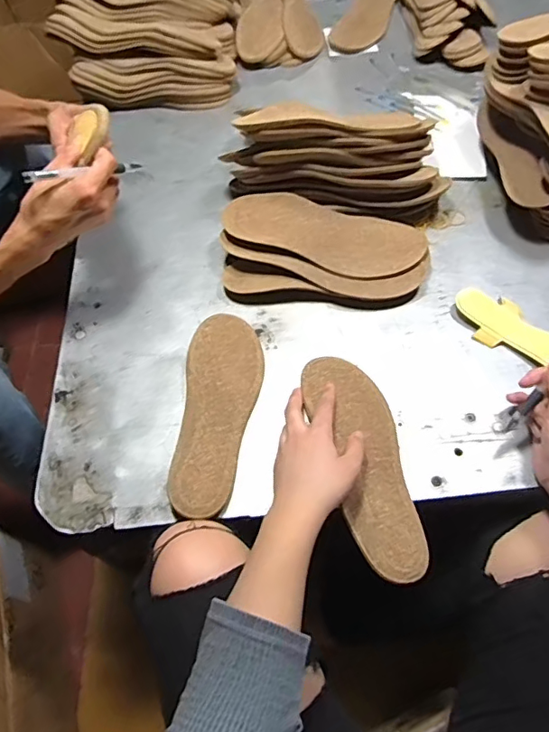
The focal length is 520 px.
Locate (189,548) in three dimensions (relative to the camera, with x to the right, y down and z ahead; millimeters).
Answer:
(-78, 165, 469)

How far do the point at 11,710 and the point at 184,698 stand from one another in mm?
403

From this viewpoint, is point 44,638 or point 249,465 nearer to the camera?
point 249,465

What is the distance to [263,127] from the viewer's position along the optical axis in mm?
638

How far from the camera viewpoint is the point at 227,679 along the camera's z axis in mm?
370

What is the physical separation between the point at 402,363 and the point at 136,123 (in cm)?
65.0

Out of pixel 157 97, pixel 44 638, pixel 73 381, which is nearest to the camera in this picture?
pixel 73 381

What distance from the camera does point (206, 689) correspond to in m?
0.372

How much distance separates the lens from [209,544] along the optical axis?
0.478 meters

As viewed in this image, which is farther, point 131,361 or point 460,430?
point 131,361

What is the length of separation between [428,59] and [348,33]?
154 mm

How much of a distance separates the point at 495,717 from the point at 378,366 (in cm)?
36.1

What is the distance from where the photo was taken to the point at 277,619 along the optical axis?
0.392 meters

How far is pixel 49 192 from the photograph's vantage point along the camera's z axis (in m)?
0.524

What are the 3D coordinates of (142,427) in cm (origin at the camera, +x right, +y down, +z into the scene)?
(-15.0, 6.9, 58.6)

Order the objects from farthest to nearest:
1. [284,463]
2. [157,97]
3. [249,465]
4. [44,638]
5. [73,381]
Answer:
1. [157,97]
2. [44,638]
3. [73,381]
4. [249,465]
5. [284,463]

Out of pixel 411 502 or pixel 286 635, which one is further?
pixel 411 502

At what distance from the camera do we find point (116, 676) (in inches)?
34.16

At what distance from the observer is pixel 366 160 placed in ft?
2.225

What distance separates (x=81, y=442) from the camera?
576 millimetres

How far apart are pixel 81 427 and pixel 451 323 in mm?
454

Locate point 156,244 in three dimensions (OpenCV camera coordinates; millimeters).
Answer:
(-166, -171, 726)

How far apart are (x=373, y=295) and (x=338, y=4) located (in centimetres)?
76.2
